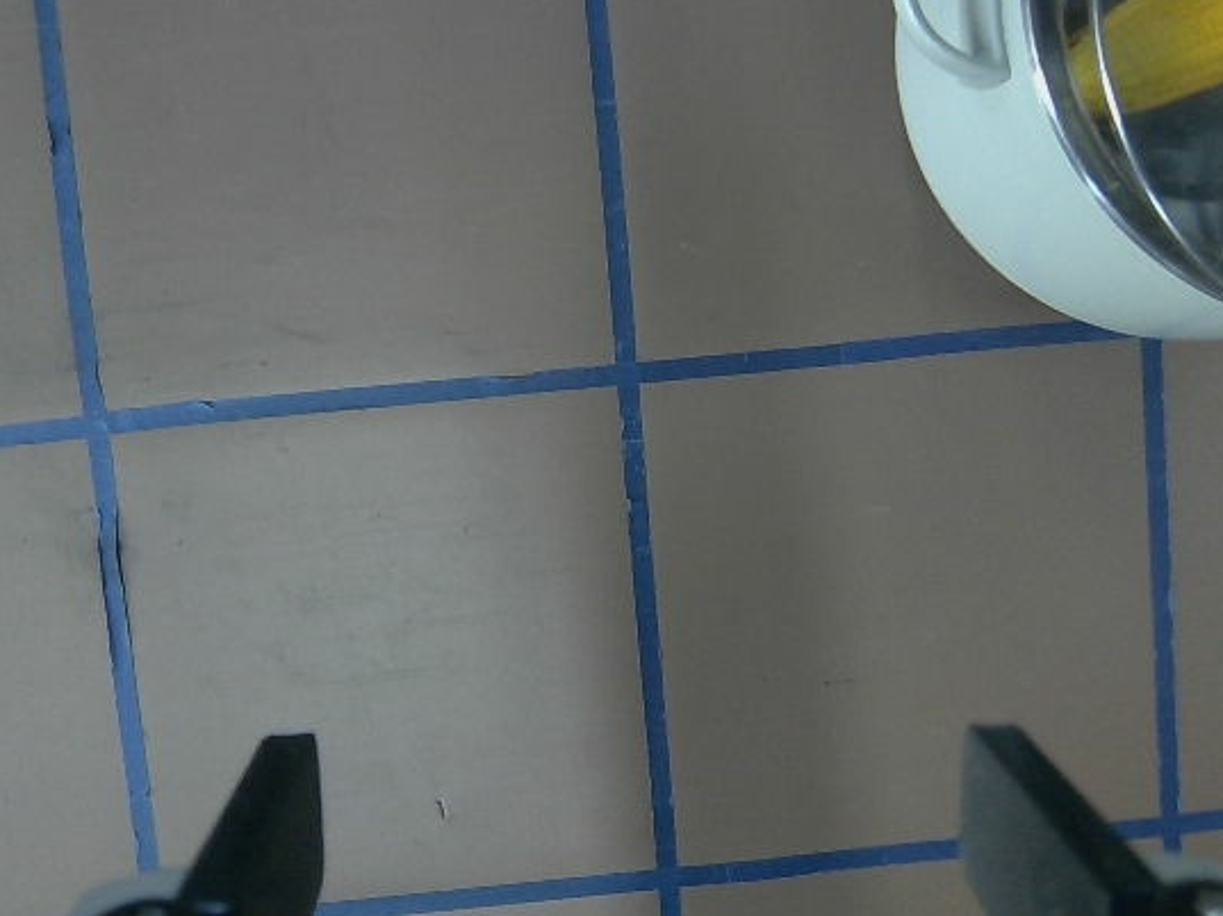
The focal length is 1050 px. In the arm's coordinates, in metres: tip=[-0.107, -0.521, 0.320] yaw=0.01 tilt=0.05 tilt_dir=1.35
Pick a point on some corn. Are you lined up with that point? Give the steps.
Corn: pixel (1194, 30)
Spot straight below the gripper: (571, 463)
Offset right in the image ≈ 0.226 m
Offset up in the image ≈ 0.167 m
Image right, in the arm's axes = (cos(yaw), sin(yaw)) = (cos(0.01), sin(0.01)) = (1.000, 0.010)
Image up, in the arm's axes = (-sin(yaw), cos(yaw)) = (-0.010, 1.000)
Move = offset right × image right + offset up × image up = 0.226 × (1.000, 0.010) + 0.167 × (-0.010, 1.000) = (0.224, 0.169) m
Target = tip + move = (-0.107, -0.521) + (0.224, 0.169) = (0.117, -0.352) m
Length of the move = √(0.224² + 0.169²) = 0.281 m
Lined up (within 0.02 m)? 0.281 ≥ 0.02, so no
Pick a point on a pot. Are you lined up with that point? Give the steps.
Pot: pixel (1128, 213)
Spot straight below the gripper: (571, 463)
Offset right in the image ≈ 0.179 m
Offset up in the image ≈ 0.097 m
Image right, in the arm's axes = (cos(yaw), sin(yaw)) = (cos(0.01), sin(0.01)) = (1.000, 0.010)
Image up, in the arm's axes = (-sin(yaw), cos(yaw)) = (-0.010, 1.000)
Move = offset right × image right + offset up × image up = 0.179 × (1.000, 0.010) + 0.097 × (-0.010, 1.000) = (0.178, 0.099) m
Target = tip + move = (-0.107, -0.521) + (0.178, 0.099) = (0.071, -0.422) m
Length of the move = √(0.178² + 0.099²) = 0.204 m
Lined up (within 0.02 m)? 0.204 ≥ 0.02, so no
